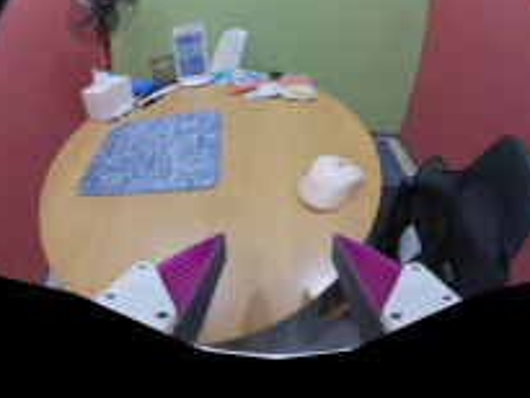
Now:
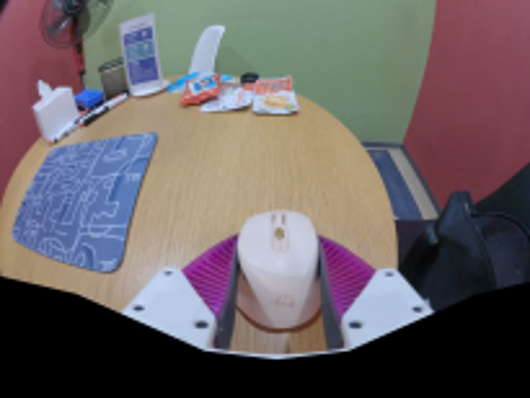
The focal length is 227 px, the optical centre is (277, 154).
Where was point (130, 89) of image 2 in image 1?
[179, 80]
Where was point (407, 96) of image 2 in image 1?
[401, 91]
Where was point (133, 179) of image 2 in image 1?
[212, 137]
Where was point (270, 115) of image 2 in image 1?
[296, 100]
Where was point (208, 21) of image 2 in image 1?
[225, 25]
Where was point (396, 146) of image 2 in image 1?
[393, 135]
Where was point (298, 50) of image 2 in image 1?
[305, 50]
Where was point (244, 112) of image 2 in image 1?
[277, 98]
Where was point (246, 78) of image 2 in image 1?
[274, 75]
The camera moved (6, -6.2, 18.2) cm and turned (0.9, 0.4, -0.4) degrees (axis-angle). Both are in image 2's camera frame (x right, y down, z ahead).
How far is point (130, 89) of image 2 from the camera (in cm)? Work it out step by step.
In image 1: (179, 80)
Lens distortion: too large to triangulate
Depth by eye ≈ 46.6 cm
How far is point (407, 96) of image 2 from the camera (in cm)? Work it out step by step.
In image 1: (401, 91)
Lens distortion: too large to triangulate
Depth by eye ≈ 131.9 cm
